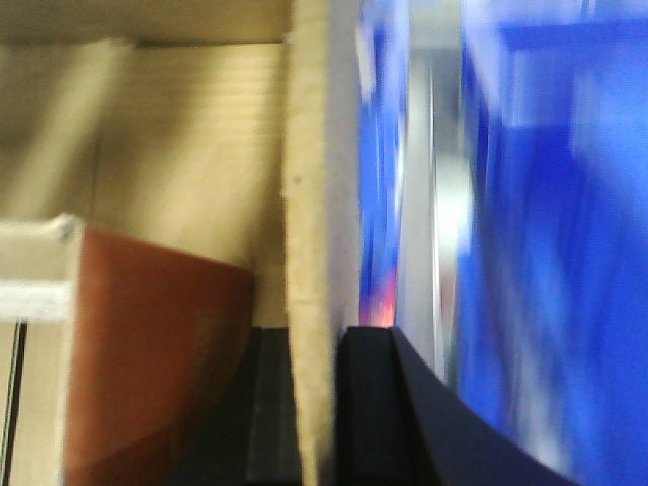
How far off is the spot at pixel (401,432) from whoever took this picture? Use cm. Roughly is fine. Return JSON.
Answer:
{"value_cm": 8}
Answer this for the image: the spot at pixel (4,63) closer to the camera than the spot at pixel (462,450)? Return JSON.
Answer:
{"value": false}
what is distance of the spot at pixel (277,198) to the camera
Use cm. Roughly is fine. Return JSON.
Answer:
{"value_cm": 28}
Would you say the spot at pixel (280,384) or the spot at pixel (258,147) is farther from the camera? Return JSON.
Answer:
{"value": "spot at pixel (258,147)"}
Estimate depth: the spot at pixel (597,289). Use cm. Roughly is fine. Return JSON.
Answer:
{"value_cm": 35}
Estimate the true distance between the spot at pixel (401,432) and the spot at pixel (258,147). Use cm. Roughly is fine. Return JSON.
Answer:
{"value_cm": 23}
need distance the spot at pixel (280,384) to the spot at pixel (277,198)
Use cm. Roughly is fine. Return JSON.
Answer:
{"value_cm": 20}
